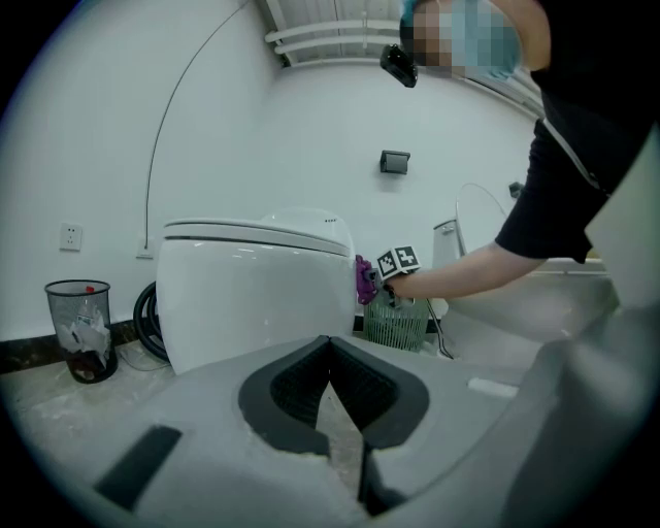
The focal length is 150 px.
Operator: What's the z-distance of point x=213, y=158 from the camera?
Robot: ~72 cm.
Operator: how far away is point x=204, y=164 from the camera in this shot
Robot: ~67 cm.
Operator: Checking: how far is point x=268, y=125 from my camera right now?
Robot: ~99 cm.
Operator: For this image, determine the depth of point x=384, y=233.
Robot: ~88 cm.
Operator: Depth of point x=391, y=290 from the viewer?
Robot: ~38 cm.
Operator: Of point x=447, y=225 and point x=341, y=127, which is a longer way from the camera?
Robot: Point x=341, y=127.
